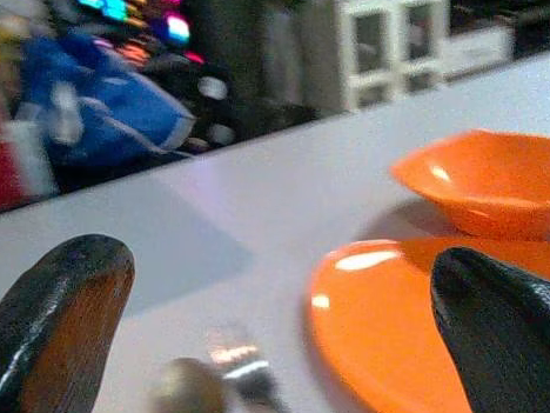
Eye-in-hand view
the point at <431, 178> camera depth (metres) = 0.490
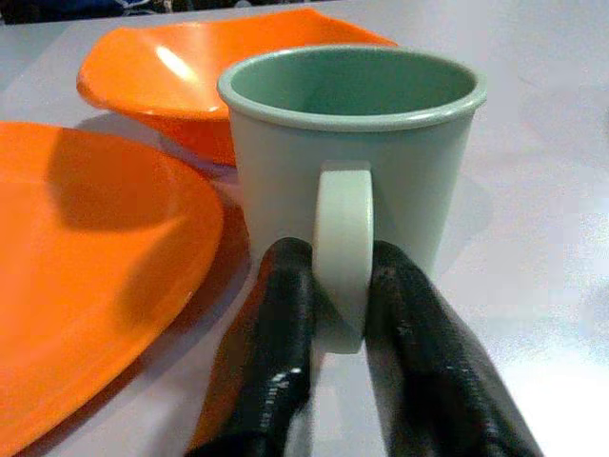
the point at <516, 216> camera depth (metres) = 0.182
